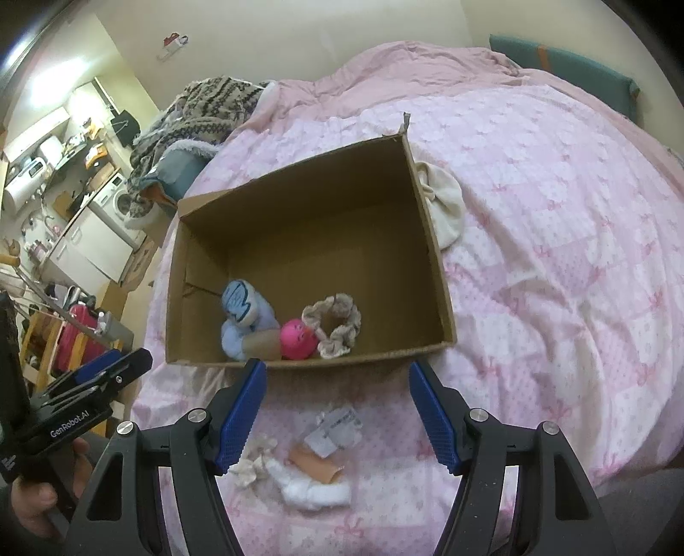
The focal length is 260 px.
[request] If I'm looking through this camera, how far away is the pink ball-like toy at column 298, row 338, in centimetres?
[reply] Roughly 25.8 centimetres.
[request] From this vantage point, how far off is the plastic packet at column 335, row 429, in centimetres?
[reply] It's about 21.6 centimetres away.
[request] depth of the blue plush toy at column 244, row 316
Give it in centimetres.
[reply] I'd say 26.7 centimetres.
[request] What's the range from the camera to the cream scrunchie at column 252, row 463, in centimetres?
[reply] About 22.5 centimetres from the camera.
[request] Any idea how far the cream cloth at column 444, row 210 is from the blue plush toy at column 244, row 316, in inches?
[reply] Around 10.7 inches.
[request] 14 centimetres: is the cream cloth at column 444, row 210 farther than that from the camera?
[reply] yes
